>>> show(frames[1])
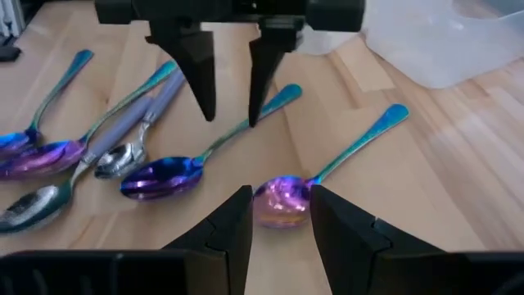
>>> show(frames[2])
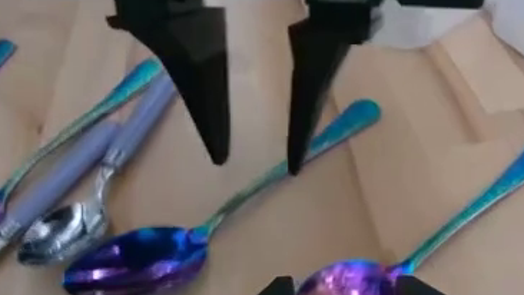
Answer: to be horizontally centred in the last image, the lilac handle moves right.
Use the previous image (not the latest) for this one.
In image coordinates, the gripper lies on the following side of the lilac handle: right.
